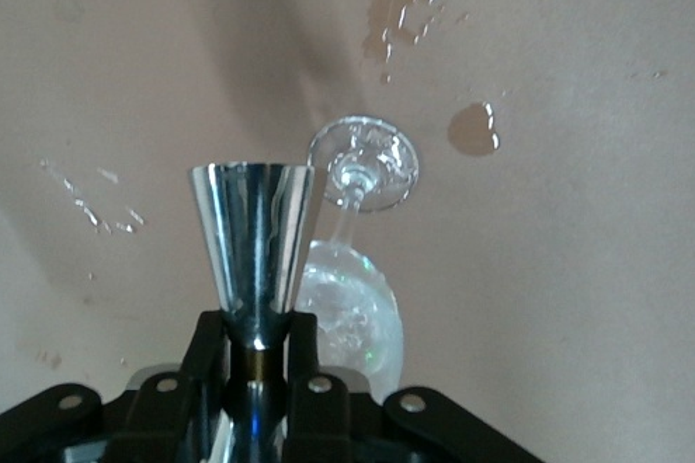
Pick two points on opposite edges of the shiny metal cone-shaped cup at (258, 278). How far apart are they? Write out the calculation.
Real span ≈ 4.8 cm
Edges: (258, 163), (258, 350)
Span in pixels = 350 - 163 = 187 px
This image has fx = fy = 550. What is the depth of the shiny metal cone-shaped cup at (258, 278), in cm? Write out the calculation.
Depth = focal length * real span / span in pixels = 550 * 4.8 / 187 = 14.1 cm
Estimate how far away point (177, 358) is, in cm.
50.9
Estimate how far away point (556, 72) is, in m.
0.282
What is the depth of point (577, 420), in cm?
41.3
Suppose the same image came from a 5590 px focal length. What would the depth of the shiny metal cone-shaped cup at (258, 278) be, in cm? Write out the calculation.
Depth = focal length * real span / span in pixels = 5590 * 4.8 / 187 = 143.5 cm
